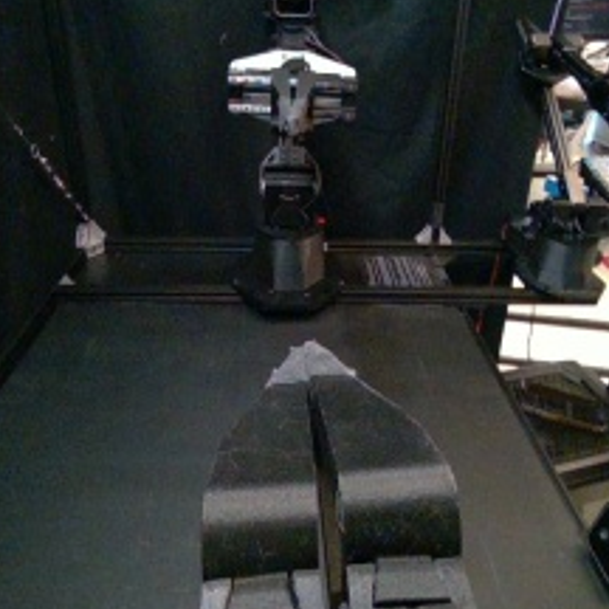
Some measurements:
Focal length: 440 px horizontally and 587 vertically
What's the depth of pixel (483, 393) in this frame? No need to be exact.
approximately 65 centimetres

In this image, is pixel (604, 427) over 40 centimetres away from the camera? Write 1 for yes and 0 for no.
1

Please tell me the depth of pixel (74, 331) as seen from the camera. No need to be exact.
approximately 70 centimetres

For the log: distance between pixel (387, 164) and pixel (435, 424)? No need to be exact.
approximately 48 centimetres

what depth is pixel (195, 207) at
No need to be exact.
approximately 94 centimetres

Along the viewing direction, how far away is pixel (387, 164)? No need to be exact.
approximately 94 centimetres

